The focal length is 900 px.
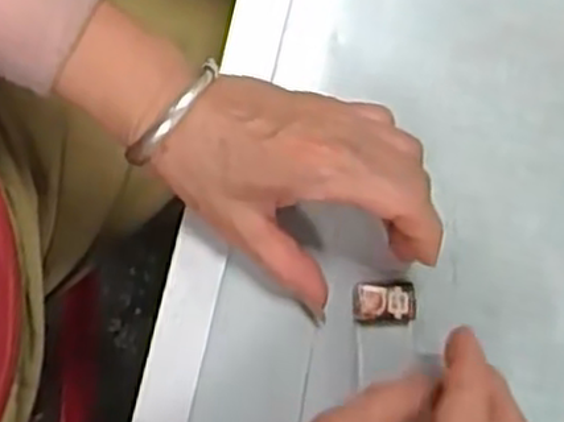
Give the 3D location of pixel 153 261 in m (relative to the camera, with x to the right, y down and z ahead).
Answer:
(-0.150, 0.059, 1.039)

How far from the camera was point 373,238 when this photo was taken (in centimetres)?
41.6

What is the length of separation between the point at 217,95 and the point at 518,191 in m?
0.154

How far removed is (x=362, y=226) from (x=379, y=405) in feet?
0.315

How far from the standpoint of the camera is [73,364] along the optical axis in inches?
39.28

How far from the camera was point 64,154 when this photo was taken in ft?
1.608

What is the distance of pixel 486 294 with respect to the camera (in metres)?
0.424

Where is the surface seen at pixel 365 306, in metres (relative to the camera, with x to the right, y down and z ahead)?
(0.037, 0.043, 0.407)

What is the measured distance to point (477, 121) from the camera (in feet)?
1.408

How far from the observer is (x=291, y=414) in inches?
15.70

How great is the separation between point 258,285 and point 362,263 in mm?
50

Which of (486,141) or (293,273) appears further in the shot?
(486,141)

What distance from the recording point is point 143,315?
3.325 ft

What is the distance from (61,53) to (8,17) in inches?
0.97

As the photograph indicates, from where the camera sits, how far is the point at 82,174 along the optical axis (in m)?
0.494

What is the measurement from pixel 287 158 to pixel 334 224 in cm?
7.0

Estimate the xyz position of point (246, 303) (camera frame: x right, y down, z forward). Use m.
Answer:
(-0.016, 0.042, 0.406)

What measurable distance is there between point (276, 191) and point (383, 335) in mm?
95

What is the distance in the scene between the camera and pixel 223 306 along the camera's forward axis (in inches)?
15.93
